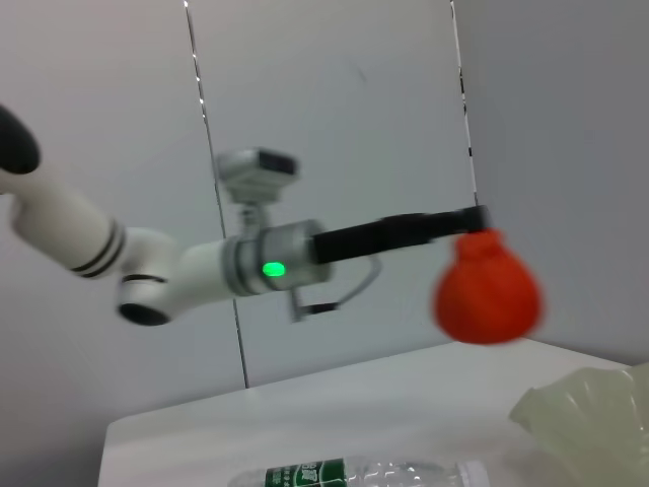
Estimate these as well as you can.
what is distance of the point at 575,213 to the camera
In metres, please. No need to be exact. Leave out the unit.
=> 0.78
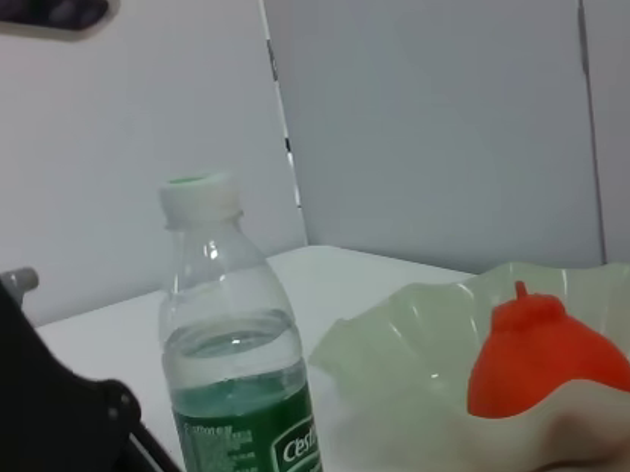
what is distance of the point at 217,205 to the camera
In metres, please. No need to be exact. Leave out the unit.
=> 0.37
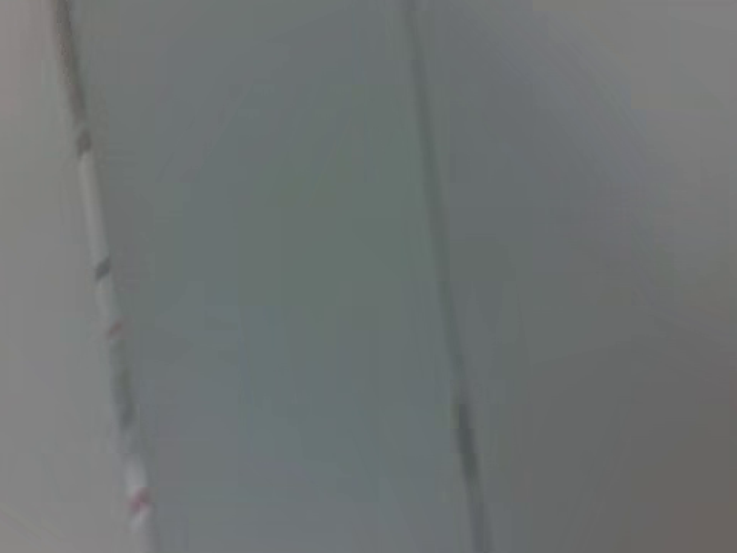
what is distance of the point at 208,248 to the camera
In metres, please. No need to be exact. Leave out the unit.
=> 0.72
